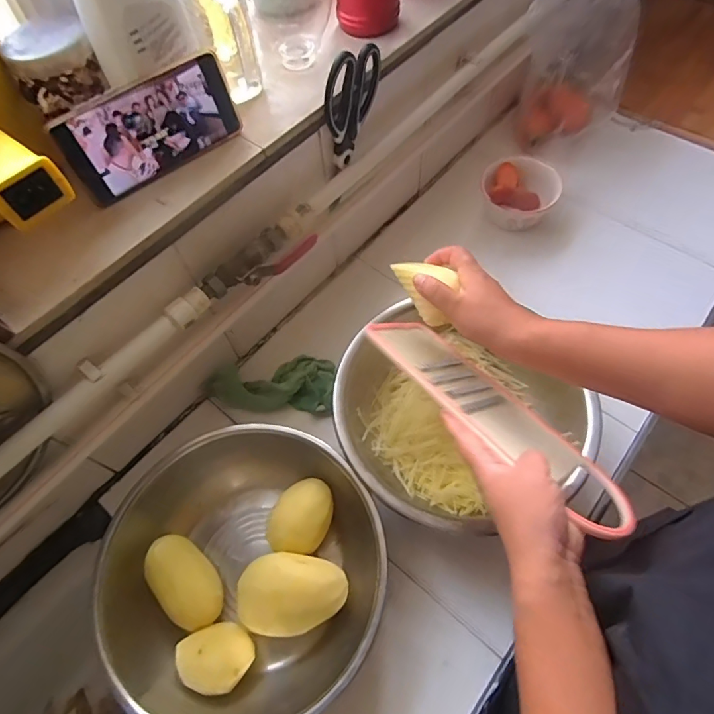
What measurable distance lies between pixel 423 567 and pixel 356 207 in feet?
1.49

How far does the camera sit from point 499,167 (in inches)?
28.05

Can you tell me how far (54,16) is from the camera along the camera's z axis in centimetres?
39.8

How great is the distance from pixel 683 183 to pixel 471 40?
16.25 inches

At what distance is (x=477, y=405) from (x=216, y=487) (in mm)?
305

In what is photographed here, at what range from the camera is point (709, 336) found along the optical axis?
31.8 cm

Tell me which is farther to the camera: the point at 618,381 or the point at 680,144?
the point at 680,144

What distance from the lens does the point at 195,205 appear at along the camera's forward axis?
1.417 feet

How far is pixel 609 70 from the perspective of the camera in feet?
2.28

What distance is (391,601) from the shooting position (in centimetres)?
49.4

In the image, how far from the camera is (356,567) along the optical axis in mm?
503

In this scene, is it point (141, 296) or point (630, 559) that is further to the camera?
point (141, 296)

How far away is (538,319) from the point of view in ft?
1.25

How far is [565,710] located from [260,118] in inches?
21.42

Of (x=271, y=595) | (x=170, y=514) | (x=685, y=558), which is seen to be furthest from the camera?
(x=170, y=514)

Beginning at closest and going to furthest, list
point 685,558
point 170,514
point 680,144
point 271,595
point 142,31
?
point 685,558 < point 142,31 < point 271,595 < point 170,514 < point 680,144

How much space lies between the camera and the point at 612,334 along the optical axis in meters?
0.35

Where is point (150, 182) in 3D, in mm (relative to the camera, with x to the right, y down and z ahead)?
(-196, -165, 444)

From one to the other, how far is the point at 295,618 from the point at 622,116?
93.0 centimetres

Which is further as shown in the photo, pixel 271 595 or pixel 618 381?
pixel 271 595

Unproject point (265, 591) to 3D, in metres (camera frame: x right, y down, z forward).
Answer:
(-0.087, 0.221, 0.442)

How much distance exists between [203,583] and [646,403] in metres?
0.43

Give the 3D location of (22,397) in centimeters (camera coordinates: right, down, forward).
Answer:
(-28.5, 3.4, 39.9)
